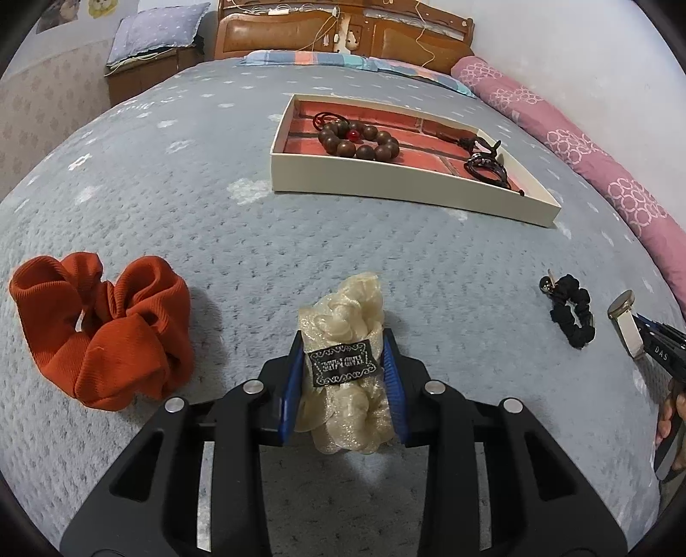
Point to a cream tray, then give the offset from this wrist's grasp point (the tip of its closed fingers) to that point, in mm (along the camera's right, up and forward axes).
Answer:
[386,188], offset (36, 106, 85)

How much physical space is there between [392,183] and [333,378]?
170mm

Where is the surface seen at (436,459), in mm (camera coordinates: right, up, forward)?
(21, -43, 47)

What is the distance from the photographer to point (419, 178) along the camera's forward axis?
0.680 ft

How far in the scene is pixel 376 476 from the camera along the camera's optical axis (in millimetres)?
90

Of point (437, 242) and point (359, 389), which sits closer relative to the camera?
point (359, 389)

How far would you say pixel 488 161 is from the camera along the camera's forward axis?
1.054 ft

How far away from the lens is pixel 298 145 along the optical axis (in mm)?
271

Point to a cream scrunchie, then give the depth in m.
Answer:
(347,309), 0.107 m

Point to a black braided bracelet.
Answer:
[486, 165]

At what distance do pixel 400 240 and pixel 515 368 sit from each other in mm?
121

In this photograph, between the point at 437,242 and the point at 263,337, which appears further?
the point at 437,242

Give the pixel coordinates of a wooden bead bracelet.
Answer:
(360, 143)

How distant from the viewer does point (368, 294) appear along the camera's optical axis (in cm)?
11.4

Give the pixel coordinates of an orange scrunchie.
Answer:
[107, 338]

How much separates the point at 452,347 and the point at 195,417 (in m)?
0.131

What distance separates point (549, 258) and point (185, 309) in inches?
12.29

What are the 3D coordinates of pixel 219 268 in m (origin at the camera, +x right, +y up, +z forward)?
(-0.076, 0.003, 0.151)

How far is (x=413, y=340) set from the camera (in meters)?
0.138

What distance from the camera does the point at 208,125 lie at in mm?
312

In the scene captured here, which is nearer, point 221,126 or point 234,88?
point 221,126

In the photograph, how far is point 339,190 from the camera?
214 millimetres

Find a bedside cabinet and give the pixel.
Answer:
[142, 72]
